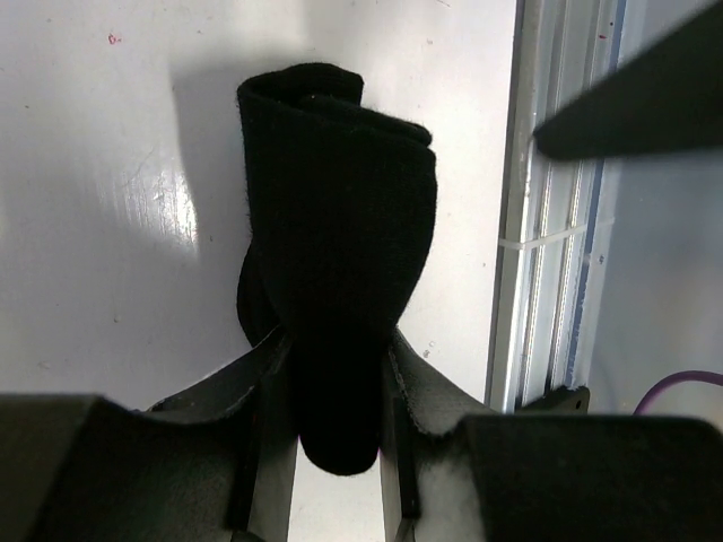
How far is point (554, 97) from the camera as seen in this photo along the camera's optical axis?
213 mm

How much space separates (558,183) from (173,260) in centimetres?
19.4

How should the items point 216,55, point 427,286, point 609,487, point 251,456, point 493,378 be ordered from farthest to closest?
point 493,378 > point 427,286 > point 216,55 > point 251,456 > point 609,487

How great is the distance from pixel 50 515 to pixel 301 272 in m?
0.08

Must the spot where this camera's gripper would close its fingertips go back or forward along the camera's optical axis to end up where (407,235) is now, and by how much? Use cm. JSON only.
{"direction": "back", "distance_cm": 4.1}

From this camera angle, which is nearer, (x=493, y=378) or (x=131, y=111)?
(x=131, y=111)

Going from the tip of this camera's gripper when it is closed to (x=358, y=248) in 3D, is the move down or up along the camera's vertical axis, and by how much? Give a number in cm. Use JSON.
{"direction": "up", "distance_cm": 2.4}

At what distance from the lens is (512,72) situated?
19.8 cm

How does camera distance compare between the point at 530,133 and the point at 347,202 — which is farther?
the point at 530,133

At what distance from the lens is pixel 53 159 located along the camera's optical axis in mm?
105

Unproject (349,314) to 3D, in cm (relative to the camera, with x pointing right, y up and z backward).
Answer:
(-0.3, -1.0, -11.2)

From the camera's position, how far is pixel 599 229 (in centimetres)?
26.5

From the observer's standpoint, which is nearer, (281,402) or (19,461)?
(19,461)

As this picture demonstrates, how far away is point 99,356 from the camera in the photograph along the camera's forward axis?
121 millimetres

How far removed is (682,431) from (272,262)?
0.308 feet

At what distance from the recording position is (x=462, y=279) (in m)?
0.21

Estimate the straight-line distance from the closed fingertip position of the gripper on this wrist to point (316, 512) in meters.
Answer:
0.09

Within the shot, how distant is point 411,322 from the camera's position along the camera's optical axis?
192mm

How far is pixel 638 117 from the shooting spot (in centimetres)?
8.7

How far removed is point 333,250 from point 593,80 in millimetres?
202

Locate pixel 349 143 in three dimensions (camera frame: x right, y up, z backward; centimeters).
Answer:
(-0.2, 2.9, -9.9)

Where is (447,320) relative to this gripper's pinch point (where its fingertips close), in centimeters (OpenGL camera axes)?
(4.7, -0.4, -5.7)

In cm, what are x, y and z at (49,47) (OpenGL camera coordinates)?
(-7.1, 5.2, -10.0)

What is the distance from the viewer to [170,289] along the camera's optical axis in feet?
0.42

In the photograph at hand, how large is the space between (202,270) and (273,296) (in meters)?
0.03

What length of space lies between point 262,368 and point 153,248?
0.176ft

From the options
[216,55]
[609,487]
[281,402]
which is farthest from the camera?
[216,55]
